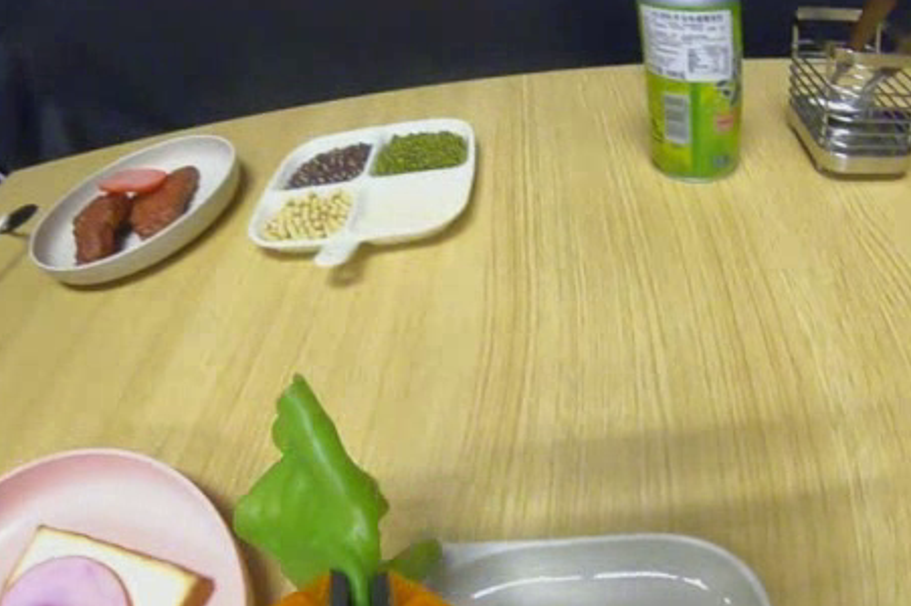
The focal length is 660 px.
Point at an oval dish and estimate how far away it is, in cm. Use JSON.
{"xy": [138, 209], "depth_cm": 54.0}
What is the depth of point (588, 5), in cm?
57.2
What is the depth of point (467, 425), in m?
0.299
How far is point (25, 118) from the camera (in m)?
1.013
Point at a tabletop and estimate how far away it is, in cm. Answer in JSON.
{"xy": [669, 366], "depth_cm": 28.7}
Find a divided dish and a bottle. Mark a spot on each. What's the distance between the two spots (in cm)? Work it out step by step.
Divided dish: pixel (366, 186), depth ≈ 45.9 cm
Bottle: pixel (689, 73), depth ≈ 32.2 cm
Offset in the image plane ≈ 19.1 cm
Depth offset = 45.9 - 32.2 = 13.7 cm
Distance = √(offset in the image plane² + depth offset²) = √(19.1² + 13.7²) = 23.5 cm
